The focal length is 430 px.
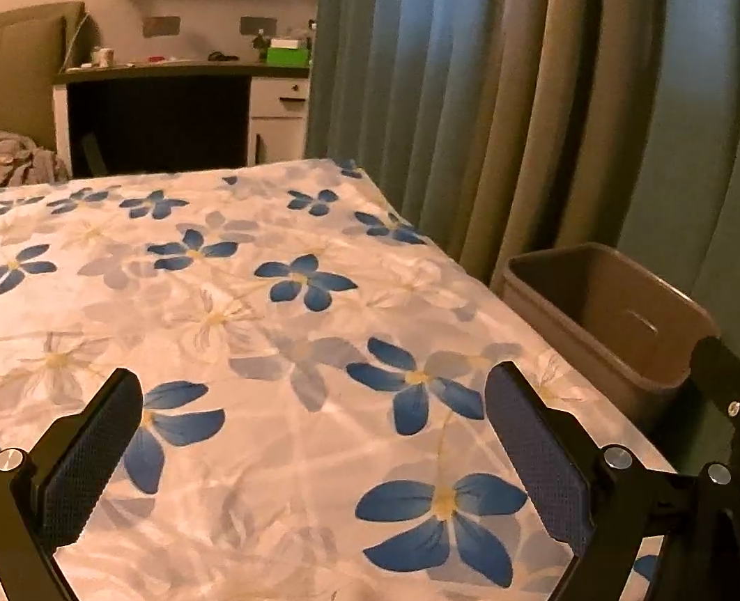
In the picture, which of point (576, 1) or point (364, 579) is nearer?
point (364, 579)

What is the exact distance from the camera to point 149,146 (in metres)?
1.453

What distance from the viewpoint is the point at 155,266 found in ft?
1.325

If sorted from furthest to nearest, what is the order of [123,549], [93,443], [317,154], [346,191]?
[317,154], [346,191], [123,549], [93,443]

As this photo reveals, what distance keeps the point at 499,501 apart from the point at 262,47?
1974 mm

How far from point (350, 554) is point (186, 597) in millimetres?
88

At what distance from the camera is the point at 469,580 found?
7.54 inches

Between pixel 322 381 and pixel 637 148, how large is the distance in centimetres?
49.5

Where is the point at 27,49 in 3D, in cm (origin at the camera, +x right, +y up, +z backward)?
(-134.5, 97.8, -105.1)

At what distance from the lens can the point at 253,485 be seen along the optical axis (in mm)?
225

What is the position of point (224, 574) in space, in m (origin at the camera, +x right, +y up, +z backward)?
(-0.067, -0.142, -0.174)

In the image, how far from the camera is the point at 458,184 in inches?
28.17

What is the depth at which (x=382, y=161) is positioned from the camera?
956 mm

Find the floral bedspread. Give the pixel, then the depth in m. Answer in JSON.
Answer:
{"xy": [250, 313], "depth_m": 0.367}

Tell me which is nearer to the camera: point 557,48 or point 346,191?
point 557,48

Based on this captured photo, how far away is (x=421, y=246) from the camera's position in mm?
534

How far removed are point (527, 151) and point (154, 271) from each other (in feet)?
1.553

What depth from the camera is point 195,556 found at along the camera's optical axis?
0.178 metres
